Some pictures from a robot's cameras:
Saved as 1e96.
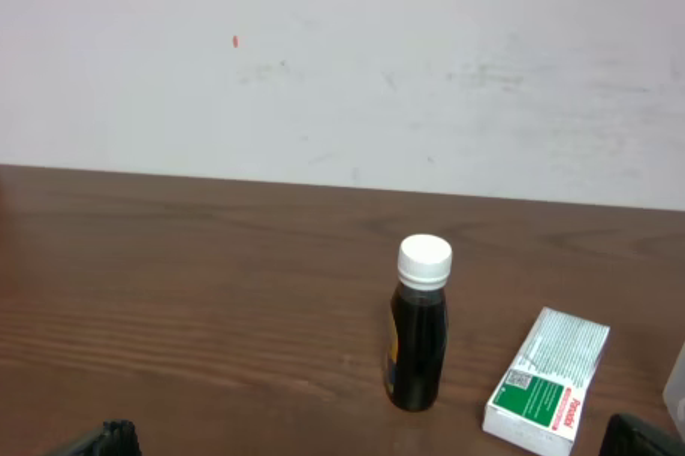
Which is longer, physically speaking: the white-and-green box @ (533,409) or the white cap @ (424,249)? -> white-and-green box
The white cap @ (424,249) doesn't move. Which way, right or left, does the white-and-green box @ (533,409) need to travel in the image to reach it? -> left
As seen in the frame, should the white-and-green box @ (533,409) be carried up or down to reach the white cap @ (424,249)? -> up
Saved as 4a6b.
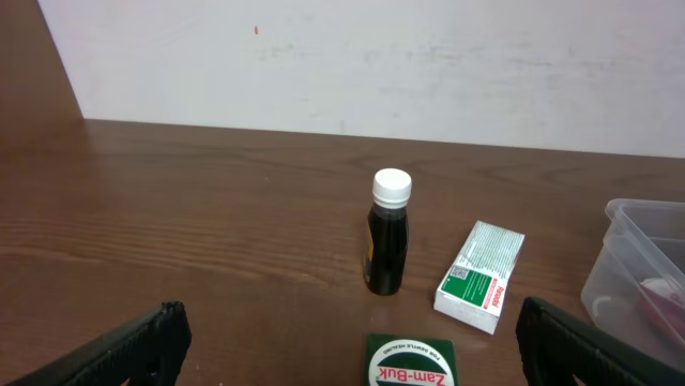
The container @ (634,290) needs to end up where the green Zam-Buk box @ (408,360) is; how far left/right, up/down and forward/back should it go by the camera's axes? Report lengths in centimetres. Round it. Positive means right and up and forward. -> [-17, -4, -1]
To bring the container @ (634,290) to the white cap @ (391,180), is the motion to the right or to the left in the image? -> left
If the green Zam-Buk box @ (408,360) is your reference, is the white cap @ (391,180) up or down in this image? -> up
